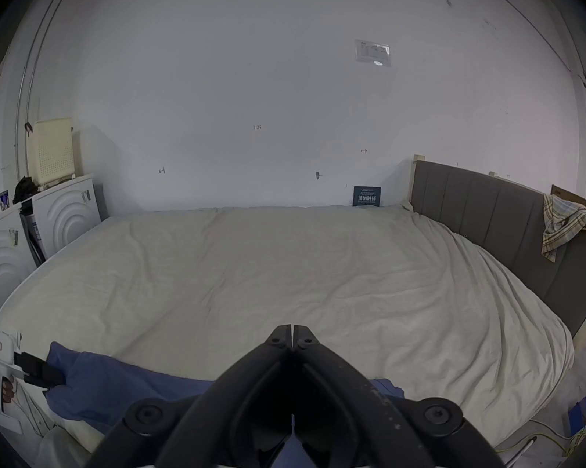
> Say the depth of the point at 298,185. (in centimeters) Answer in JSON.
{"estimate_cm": 119.2}
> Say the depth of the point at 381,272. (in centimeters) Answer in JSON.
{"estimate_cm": 54.3}
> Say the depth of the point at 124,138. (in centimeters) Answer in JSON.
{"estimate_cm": 102.5}
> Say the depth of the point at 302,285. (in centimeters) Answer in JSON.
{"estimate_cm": 50.7}
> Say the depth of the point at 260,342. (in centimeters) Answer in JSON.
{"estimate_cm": 35.3}
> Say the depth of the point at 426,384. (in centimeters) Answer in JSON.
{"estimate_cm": 23.7}
